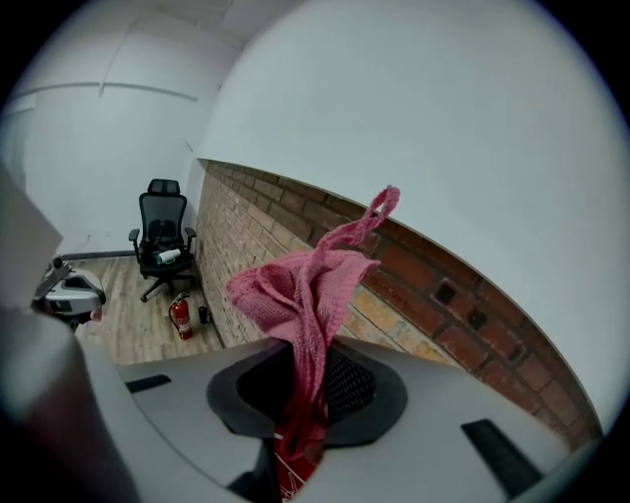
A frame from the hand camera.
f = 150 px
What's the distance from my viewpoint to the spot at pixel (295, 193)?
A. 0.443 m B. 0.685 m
A. 0.443 m
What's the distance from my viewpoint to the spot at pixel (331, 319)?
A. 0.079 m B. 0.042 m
A. 0.079 m
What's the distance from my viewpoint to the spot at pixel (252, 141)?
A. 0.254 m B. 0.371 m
B. 0.371 m
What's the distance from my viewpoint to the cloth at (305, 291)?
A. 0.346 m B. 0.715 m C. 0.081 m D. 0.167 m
C. 0.081 m
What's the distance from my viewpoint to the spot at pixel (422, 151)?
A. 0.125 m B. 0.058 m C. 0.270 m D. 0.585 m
A. 0.125 m
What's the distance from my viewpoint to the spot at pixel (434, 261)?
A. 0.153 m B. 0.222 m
B. 0.222 m
